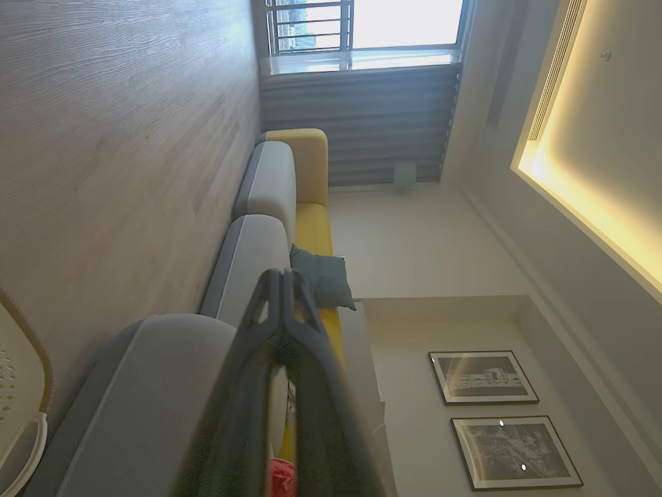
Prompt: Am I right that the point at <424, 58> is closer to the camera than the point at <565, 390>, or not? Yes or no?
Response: No.

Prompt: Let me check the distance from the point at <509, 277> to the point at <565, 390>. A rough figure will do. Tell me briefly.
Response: They're about 3 ft apart.

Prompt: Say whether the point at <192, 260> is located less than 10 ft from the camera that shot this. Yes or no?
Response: Yes.

